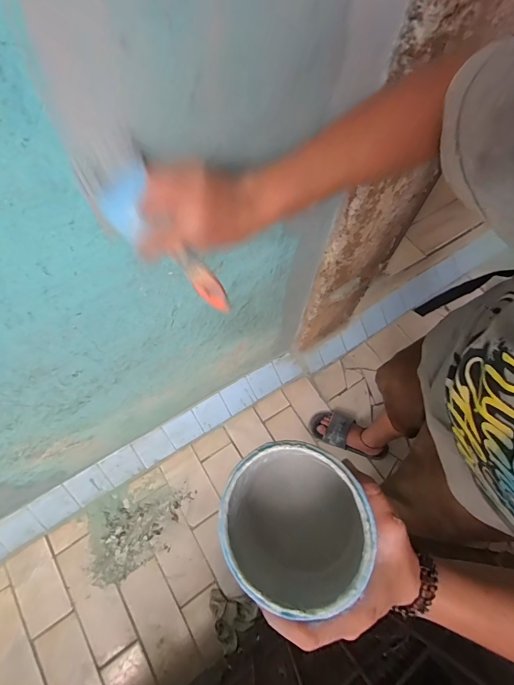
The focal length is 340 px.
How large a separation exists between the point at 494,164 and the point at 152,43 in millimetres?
299

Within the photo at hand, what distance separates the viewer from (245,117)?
40.3 cm

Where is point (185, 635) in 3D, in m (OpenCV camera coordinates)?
(-0.206, 0.849, 0.987)

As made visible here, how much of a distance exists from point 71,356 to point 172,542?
79.2 cm

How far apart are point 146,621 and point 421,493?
35.52 inches

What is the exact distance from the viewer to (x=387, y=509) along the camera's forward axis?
26.1 cm

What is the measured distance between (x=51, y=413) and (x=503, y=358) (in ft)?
2.456

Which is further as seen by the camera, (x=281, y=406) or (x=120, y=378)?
(x=281, y=406)

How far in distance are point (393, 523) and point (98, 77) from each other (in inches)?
16.92

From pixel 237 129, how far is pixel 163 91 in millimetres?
108

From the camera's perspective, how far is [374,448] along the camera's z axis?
1120mm

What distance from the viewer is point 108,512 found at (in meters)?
1.105

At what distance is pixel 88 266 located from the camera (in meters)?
0.446

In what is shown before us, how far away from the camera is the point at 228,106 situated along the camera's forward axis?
378 mm

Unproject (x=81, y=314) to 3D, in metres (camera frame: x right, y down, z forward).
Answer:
(-0.261, -0.042, 0.507)

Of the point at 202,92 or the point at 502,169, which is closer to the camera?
the point at 502,169

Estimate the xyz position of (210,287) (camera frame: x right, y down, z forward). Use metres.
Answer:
(-0.050, -0.059, 0.365)

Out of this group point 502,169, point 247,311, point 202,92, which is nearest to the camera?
point 502,169

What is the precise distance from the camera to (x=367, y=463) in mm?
1198

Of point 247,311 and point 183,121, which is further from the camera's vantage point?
point 247,311

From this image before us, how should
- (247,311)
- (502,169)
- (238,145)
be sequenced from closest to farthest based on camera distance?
(502,169) → (238,145) → (247,311)

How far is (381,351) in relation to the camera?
139.9 cm

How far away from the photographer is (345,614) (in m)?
0.230
